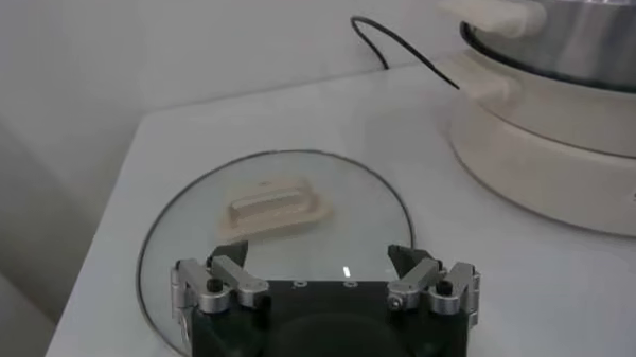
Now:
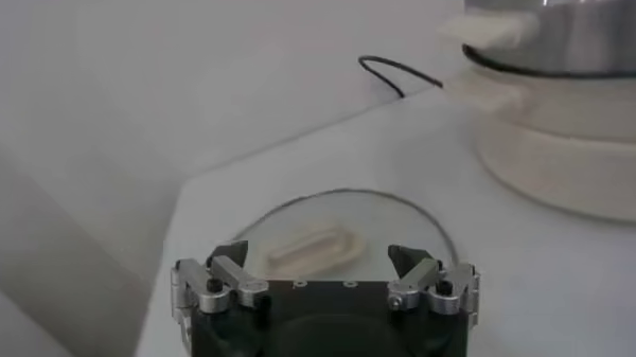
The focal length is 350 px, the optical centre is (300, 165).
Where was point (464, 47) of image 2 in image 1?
[462, 26]
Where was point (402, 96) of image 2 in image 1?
[386, 67]
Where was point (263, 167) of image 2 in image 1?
[233, 114]
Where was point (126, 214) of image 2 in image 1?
[78, 139]
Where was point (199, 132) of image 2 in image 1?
[170, 65]
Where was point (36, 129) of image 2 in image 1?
out of view
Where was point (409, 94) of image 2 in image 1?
[394, 66]
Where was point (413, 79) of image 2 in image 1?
[402, 51]
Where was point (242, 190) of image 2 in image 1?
[208, 133]
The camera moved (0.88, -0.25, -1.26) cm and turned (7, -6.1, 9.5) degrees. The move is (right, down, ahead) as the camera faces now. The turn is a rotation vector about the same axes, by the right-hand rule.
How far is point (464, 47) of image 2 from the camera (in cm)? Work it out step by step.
Match in image 1: (462, 26)
Lens distortion: small
Corrected for the turn = (462, 26) rotated by (-7, 6.1, -9.5) degrees = (478, 40)
Disparity in x = 478 - 464 = 14 px
Pixels from centre = 478 - 300 = 178 px
Depth = (focal length · move right - pixels from centre · move ahead) / disparity = (350 · 0.88 - 178 · (-1.26)) / 14 = (308 - (-224.28)) / 14 = 532.28 / 14 = 38.0 cm
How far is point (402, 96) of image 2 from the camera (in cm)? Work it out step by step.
Match in image 1: (386, 67)
Lens distortion: small
Corrected for the turn = (386, 67) rotated by (-7, 6.1, -9.5) degrees = (409, 94)
Disparity in x = 409 - 402 = 7 px, too small to triangulate
Depth by eye ≈ 66.5 cm
